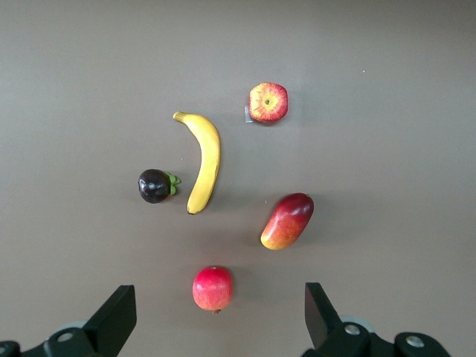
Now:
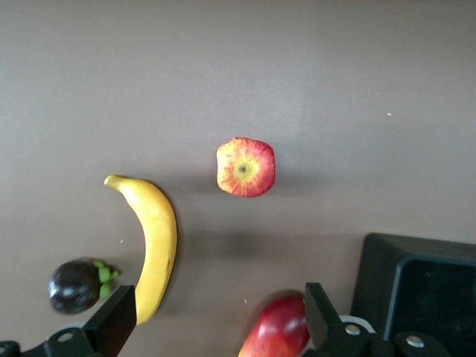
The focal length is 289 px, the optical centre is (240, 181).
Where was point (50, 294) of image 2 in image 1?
[141, 187]
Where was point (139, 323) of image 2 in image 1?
[196, 211]
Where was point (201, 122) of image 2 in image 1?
[238, 76]
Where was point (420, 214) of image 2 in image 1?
[385, 140]
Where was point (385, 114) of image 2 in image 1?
[361, 71]
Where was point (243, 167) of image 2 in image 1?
[267, 100]
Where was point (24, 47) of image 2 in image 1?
[121, 27]
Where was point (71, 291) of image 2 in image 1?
[153, 185]
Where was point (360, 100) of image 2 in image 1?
[344, 61]
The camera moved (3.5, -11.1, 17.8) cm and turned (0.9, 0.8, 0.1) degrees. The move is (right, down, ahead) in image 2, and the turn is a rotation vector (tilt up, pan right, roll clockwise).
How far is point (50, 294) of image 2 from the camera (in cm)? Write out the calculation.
In image 1: (141, 187)
Lens distortion: small
Without the rotation = (141, 187) rotated by (-0.9, -0.8, -0.1) degrees = (136, 192)
Disparity in y = 192 − 294 = -102 px
Pixels from centre = 192 − 181 = 11 px
Depth = (focal length × move down − pixels from centre × move ahead) ÷ disparity = (289 × (-11.1) − 11 × 17.8) ÷ (-102) = (-3207.9 − 195.8) ÷ (-102) = -3403.7 ÷ (-102) = 33.4 cm
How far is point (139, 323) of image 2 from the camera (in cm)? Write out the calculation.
In image 1: (196, 211)
Lens distortion: small
Without the rotation = (196, 211) rotated by (-0.9, -0.8, -0.1) degrees = (192, 216)
Disparity in y = 216 − 323 = -107 px
Pixels from centre = 216 − 181 = 35 px
Depth = (focal length × move down − pixels from centre × move ahead) ÷ disparity = (289 × (-11.1) − 35 × 17.8) ÷ (-107) = (-3207.9 − 623) ÷ (-107) = -3830.9 ÷ (-107) = 35.8 cm
